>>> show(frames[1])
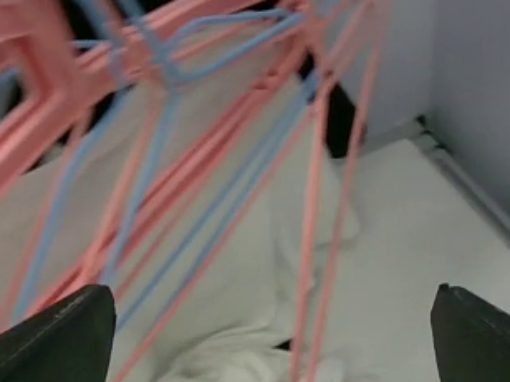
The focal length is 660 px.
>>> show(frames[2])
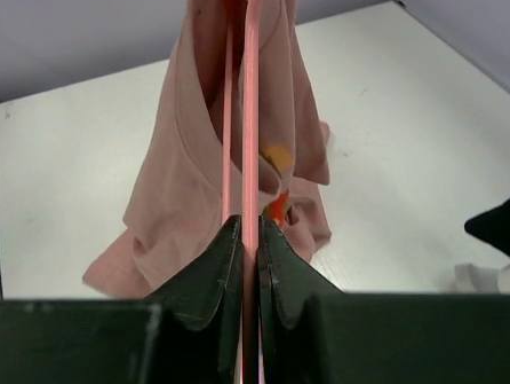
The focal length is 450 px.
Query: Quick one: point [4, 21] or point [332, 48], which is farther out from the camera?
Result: point [332, 48]
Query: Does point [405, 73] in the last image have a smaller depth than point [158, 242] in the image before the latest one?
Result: no
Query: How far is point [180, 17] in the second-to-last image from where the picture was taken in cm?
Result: 35.5
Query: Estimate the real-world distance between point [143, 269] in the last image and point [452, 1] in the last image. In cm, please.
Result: 65.6
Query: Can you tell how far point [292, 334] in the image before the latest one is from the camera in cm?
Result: 58.9
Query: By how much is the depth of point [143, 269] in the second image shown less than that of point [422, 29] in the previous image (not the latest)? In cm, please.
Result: 29.5
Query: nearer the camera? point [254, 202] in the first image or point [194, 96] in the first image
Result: point [194, 96] in the first image
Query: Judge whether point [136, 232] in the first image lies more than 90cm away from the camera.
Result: no
